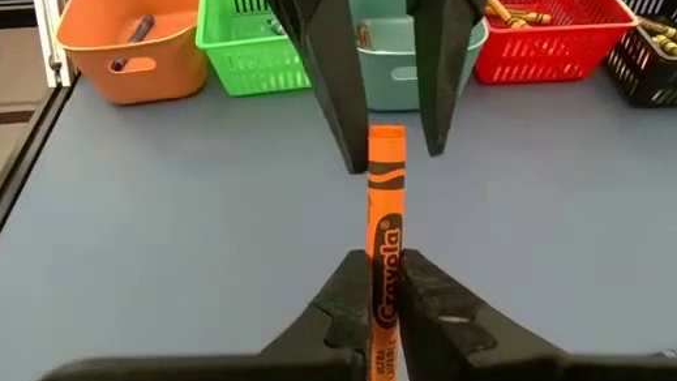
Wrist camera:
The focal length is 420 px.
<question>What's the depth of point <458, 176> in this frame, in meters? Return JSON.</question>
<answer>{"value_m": 0.292}</answer>
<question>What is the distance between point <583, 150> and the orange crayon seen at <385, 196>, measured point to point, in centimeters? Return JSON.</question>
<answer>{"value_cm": 26.7}</answer>
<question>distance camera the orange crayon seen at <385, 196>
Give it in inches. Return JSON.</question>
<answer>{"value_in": 3.8}</answer>
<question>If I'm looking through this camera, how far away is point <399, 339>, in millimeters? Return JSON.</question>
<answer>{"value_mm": 105}</answer>
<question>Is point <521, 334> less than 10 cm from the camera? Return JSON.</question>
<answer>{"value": true}</answer>
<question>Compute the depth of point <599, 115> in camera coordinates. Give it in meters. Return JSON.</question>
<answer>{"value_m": 0.327}</answer>
